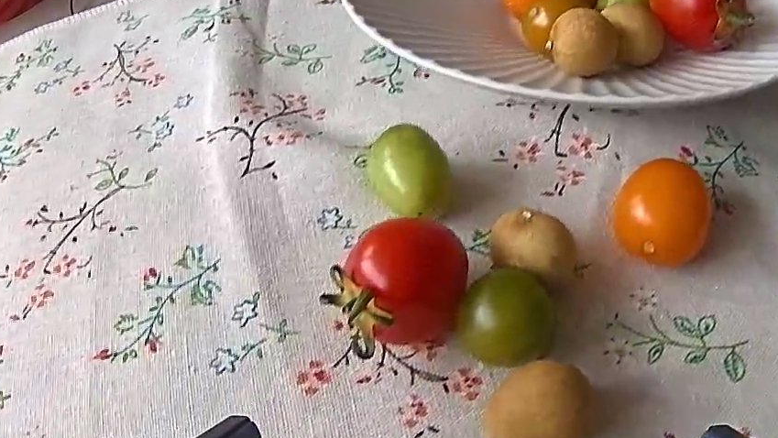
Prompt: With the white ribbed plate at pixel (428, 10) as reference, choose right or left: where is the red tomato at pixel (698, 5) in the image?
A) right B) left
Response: A

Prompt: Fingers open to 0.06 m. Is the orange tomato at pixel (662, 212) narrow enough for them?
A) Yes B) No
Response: A

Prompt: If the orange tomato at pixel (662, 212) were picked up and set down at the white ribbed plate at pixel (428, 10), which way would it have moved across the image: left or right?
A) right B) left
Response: B

